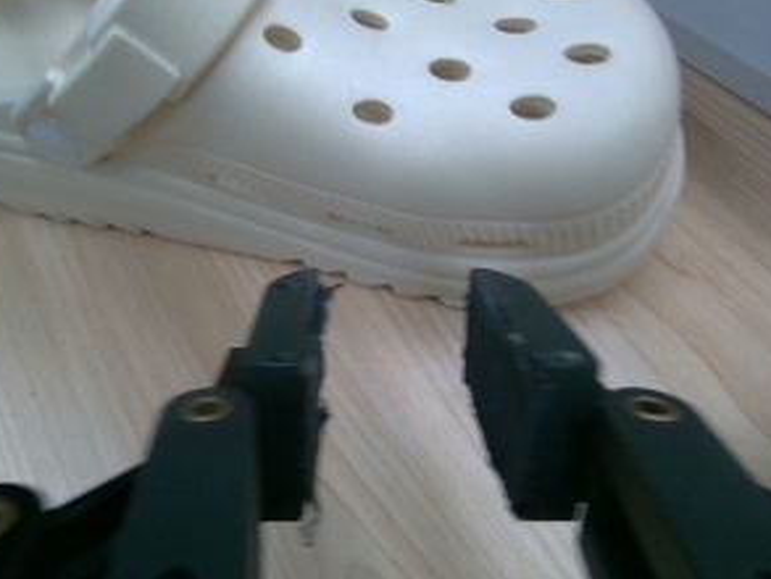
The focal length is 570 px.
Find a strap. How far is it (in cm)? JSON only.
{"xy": [167, 17], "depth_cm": 14.3}
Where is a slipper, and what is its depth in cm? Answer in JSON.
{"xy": [401, 127], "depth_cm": 14.8}
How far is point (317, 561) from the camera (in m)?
0.155
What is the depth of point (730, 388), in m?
0.157
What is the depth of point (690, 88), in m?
0.201
